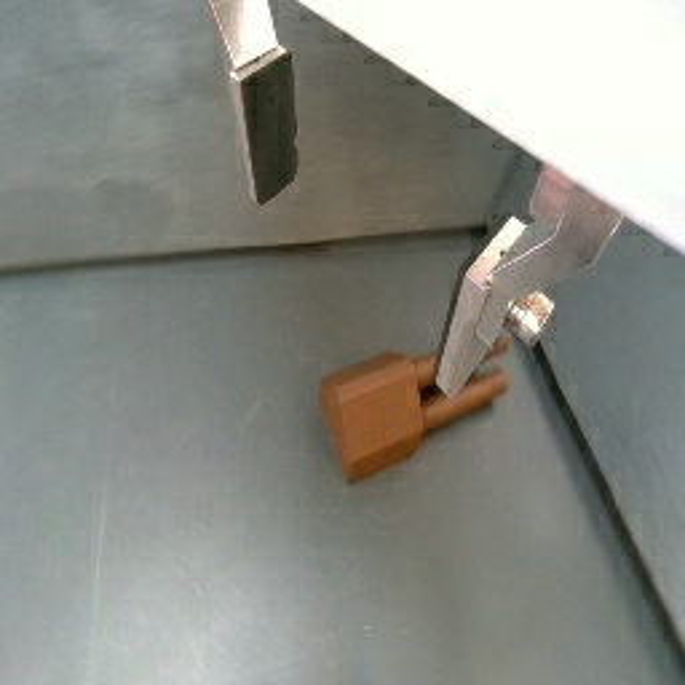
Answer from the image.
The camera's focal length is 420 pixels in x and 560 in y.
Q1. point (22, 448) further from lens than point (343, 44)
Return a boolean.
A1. false

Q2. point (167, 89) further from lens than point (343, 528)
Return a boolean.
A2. true

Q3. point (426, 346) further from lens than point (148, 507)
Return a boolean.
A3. true

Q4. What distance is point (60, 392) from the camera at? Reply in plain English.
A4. Point (60, 392) is at a depth of 0.226 metres.

